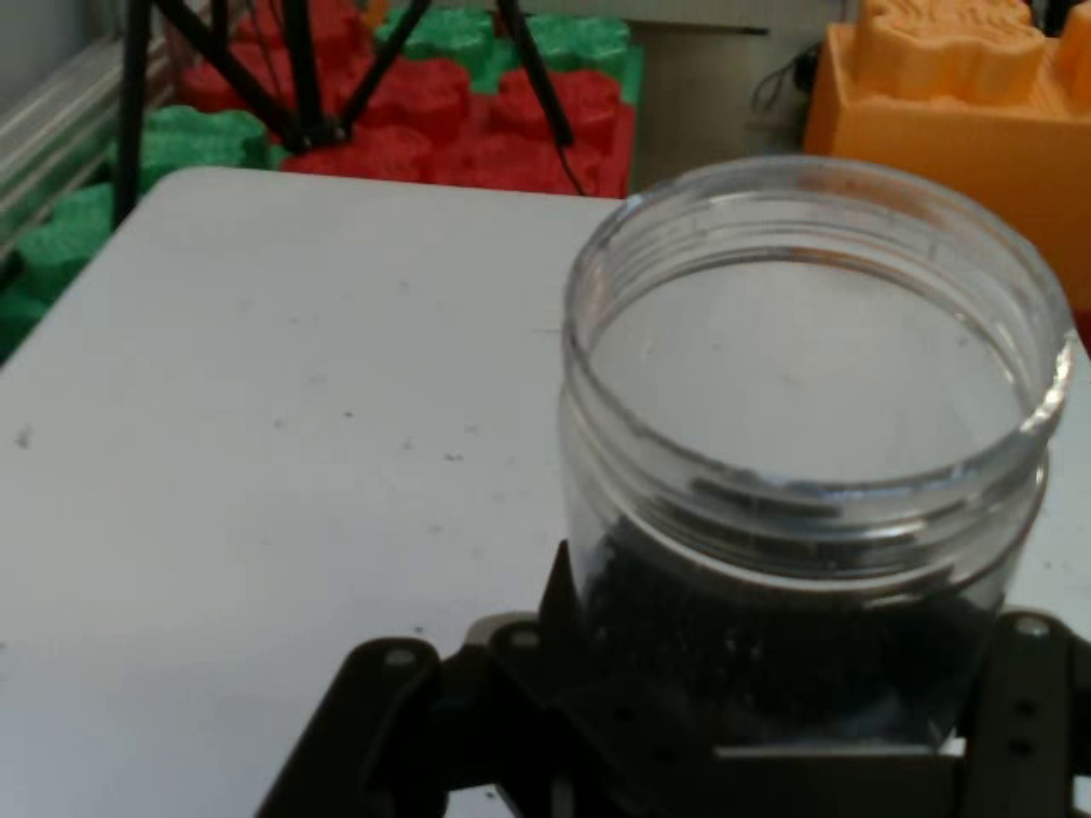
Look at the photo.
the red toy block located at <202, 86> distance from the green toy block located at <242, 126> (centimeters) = 10.4
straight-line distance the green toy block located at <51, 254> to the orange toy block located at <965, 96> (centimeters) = 66.3
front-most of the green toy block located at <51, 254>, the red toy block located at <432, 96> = green toy block
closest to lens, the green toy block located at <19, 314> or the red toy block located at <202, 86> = green toy block
